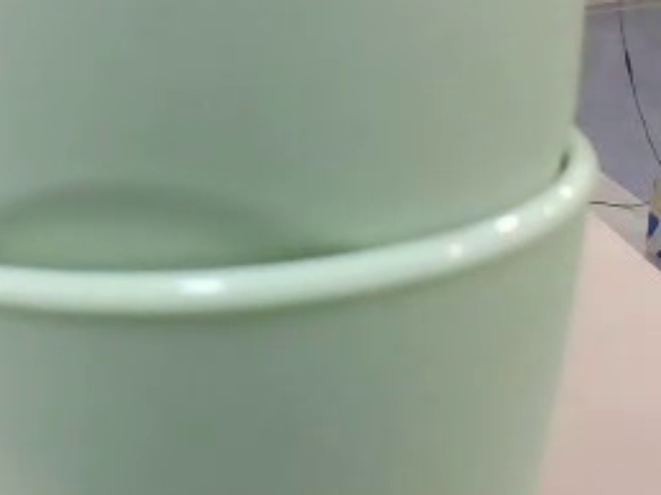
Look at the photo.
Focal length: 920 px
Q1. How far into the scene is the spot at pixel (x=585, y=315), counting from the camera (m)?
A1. 0.665

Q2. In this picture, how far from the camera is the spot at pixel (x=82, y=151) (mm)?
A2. 63

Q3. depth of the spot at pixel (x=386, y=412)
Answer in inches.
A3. 2.9

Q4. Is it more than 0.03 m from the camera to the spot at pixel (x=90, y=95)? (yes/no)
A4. Yes.

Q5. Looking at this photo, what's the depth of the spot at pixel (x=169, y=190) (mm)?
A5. 64

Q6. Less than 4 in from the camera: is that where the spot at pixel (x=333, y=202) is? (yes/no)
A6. Yes.

